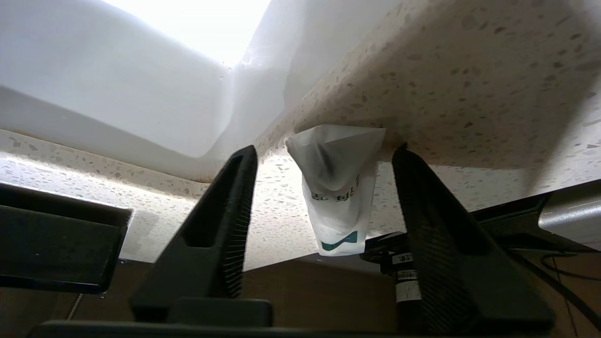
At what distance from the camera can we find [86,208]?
0.212 m

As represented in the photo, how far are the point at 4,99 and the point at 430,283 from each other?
0.225 metres

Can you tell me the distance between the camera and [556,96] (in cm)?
9.5

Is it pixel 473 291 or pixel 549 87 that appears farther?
pixel 549 87

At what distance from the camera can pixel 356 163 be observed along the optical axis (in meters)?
0.117

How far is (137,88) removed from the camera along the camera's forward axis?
202 mm

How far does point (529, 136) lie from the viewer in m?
0.114

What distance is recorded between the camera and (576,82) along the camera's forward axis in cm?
8.9

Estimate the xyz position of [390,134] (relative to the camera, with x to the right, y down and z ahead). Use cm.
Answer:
(3.4, -1.5, 11.7)

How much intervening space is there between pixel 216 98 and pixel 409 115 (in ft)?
0.540

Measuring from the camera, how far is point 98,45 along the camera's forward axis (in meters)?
0.196

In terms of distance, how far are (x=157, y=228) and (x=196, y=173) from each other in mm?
94

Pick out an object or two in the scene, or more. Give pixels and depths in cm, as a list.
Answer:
- basin (141, 94): 20.3 cm

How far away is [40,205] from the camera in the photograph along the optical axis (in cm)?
19.9

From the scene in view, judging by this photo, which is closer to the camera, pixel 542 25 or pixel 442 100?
pixel 542 25

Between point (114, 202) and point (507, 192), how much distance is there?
244mm

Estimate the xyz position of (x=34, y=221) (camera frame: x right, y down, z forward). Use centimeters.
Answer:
(-17.1, 3.2, 19.3)

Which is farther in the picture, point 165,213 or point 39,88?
point 165,213
